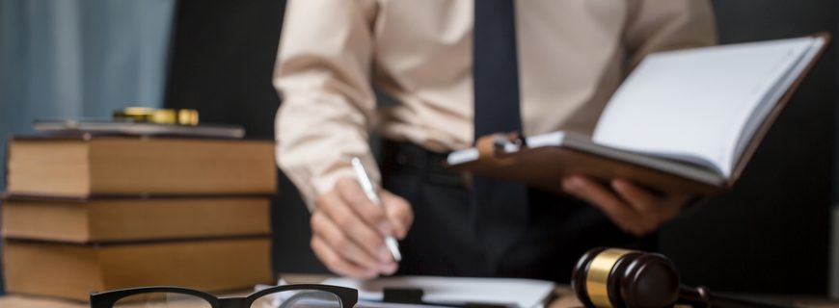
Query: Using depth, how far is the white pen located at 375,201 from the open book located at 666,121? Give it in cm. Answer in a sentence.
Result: distance from the white pen located at 375,201 to the open book located at 666,121 is roughly 27.6 centimetres
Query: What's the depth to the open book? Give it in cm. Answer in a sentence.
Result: The camera's distance to the open book comes out to 115.9 centimetres.
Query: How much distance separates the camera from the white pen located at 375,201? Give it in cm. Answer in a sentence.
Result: Relative to the camera, the white pen located at 375,201 sits at a depth of 115.2 centimetres.
